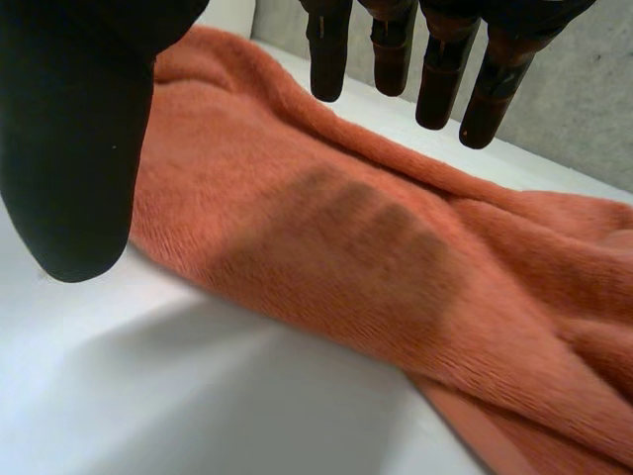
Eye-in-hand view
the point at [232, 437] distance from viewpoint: 141 mm
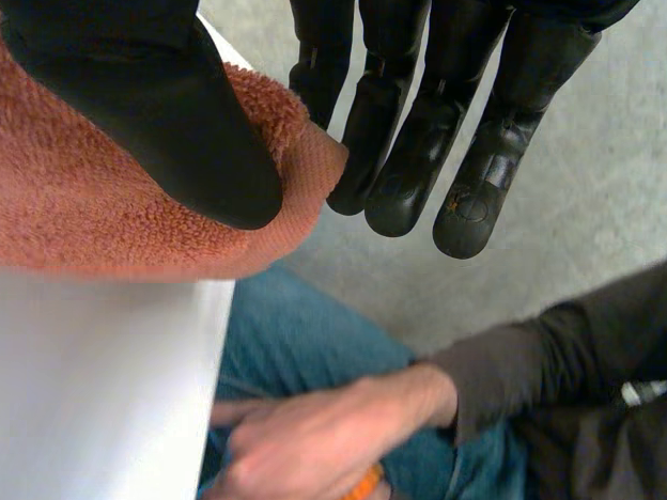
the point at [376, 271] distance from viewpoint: 823 mm
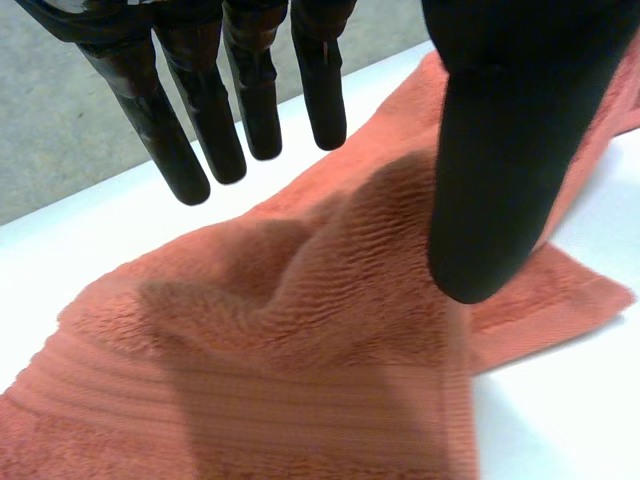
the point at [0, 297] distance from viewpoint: 429 mm
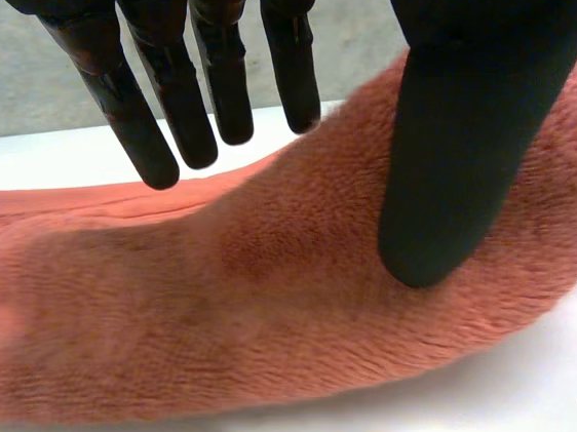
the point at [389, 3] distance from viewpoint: 794 mm
